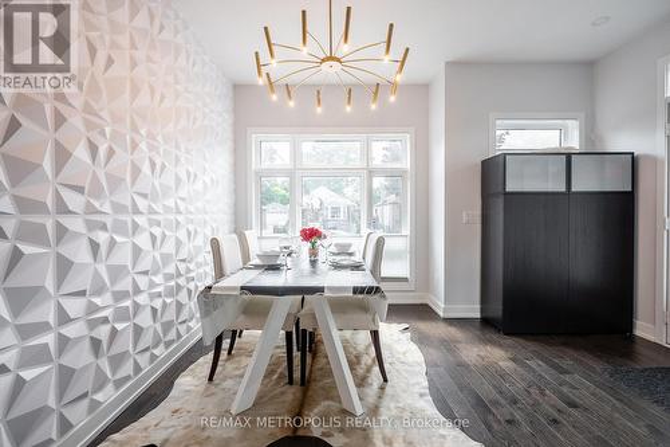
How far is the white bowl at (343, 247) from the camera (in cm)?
303.3
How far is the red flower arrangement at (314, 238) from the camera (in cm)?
262.9
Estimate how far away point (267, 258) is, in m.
2.412
